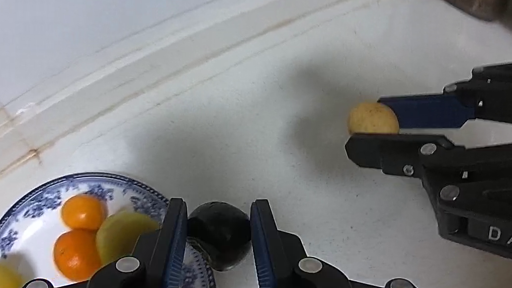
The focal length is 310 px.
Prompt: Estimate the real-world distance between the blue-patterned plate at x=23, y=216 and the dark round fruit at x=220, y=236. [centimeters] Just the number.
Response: 21.6

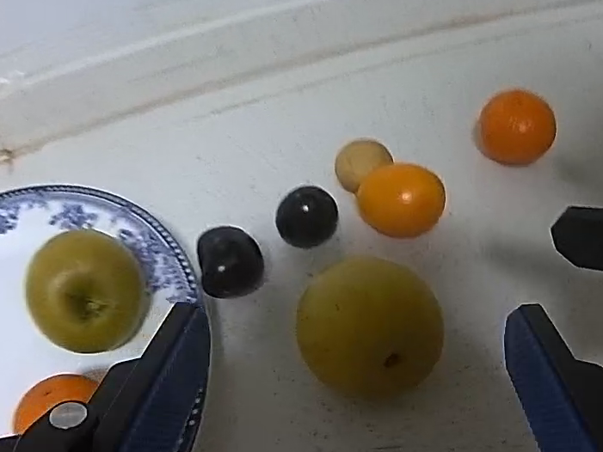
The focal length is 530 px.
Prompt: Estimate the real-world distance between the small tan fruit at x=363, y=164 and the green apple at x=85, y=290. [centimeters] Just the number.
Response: 13.4

